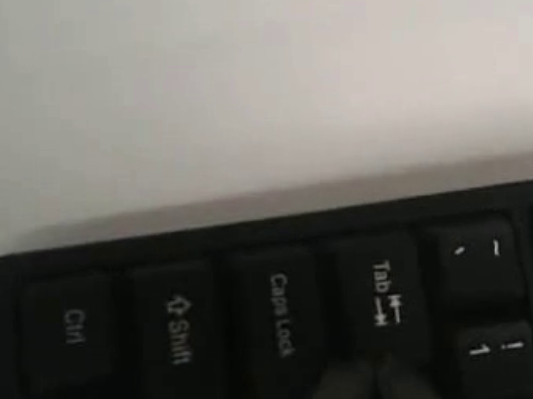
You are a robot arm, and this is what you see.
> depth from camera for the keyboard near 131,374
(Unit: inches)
about 6 in
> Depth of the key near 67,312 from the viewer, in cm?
about 14 cm
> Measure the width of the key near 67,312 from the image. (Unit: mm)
about 16 mm
